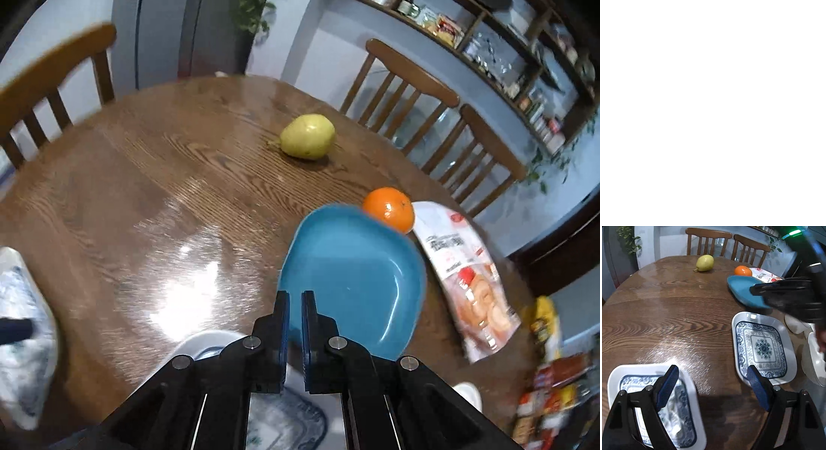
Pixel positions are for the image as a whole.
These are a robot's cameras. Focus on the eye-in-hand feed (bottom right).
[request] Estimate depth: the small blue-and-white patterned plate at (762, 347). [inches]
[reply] About 7.6 in.
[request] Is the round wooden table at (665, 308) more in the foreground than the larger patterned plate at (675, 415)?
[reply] no
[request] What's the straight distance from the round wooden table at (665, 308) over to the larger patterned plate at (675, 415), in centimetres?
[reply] Somewhere around 19.7 cm.
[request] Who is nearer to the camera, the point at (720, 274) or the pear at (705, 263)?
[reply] The pear at (705, 263) is the nearer one.
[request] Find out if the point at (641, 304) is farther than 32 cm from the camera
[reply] no
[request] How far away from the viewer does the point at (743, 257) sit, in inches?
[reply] Somewhere near 34.3 in.
